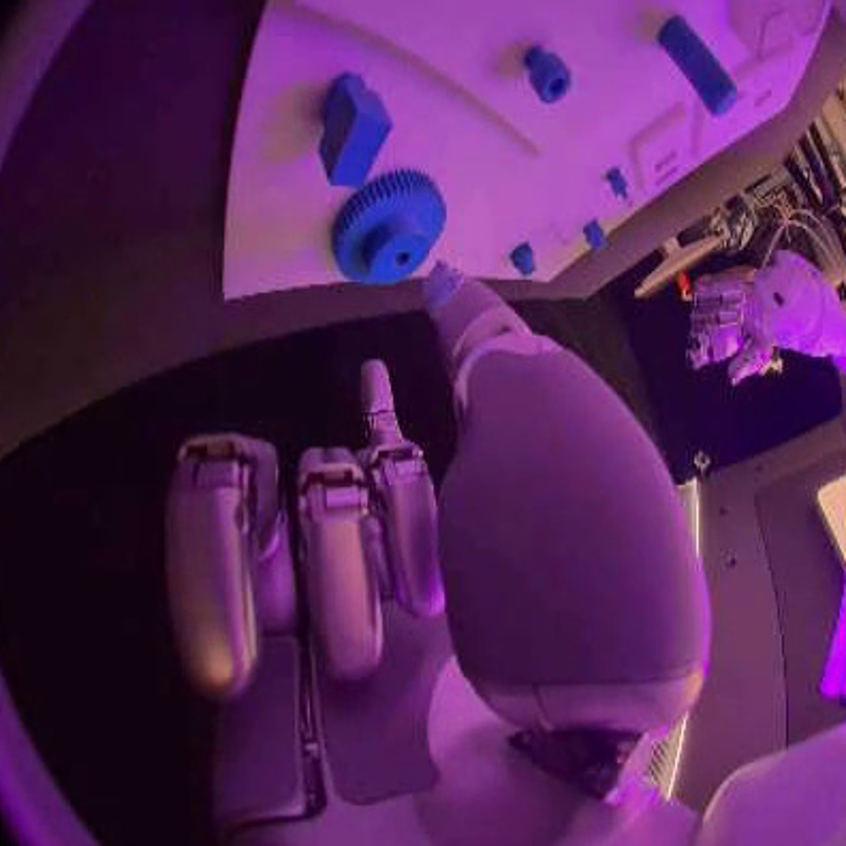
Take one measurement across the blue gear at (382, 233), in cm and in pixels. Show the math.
Real size ≈ 5.5 cm
Opposite edges: (343, 273), (433, 184)
Size in the image = √((433 − 343)² + (273 − 184)²) = 127 px
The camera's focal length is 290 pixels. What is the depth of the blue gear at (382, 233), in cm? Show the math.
Distance from the camera = focal length × real size / size in the image = 290 × 5.5 / 127 = 12.6 cm
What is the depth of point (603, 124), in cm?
12.4
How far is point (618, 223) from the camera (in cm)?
29.6
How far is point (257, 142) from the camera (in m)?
0.065
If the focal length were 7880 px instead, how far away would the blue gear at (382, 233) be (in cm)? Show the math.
Distance from the camera = focal length × real size / size in the image = 7880 × 5.5 / 127 = 341.3 cm
